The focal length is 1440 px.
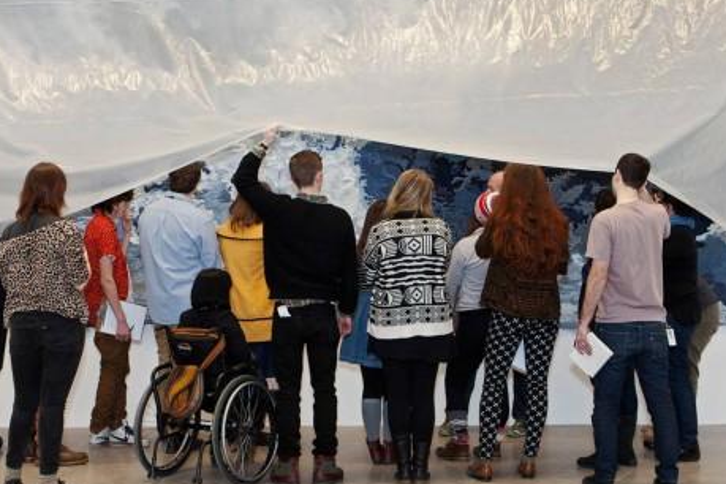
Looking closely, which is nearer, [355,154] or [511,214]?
[511,214]

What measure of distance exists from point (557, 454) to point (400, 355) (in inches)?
48.5

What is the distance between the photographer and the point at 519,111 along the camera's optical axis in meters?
6.46

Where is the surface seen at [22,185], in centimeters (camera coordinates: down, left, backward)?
(-24, 145, -606)

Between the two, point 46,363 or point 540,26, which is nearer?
point 46,363

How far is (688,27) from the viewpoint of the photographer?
657cm

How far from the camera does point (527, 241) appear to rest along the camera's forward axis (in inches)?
232

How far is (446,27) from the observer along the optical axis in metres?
6.47

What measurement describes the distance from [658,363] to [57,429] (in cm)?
236

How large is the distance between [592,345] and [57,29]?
2750 millimetres

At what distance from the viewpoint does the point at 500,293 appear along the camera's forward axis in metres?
6.03

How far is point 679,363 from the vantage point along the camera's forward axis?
20.7 ft

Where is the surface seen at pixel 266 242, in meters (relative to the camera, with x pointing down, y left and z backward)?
(0.00, 0.39, -5.76)

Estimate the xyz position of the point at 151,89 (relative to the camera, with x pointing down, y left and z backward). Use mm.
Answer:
(-685, 952, -6396)

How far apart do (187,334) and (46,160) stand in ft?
4.02

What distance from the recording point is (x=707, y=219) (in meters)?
7.13

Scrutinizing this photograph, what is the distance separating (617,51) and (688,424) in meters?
1.69

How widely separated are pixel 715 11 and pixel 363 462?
2.59 m

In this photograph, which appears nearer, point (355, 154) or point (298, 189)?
point (298, 189)

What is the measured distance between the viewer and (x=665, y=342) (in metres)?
5.74

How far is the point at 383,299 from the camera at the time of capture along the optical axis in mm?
5782
